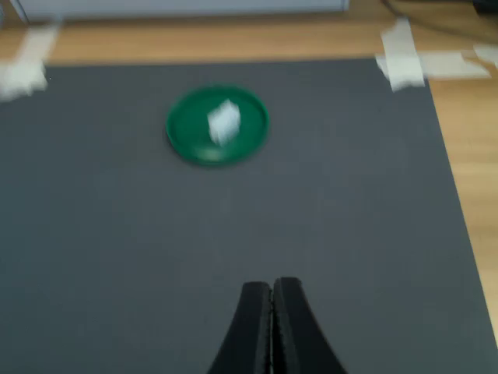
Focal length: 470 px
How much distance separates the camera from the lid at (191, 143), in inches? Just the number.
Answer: 15.9
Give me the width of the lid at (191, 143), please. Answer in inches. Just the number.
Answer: 3.5
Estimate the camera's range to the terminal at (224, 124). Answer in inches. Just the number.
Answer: 15.4
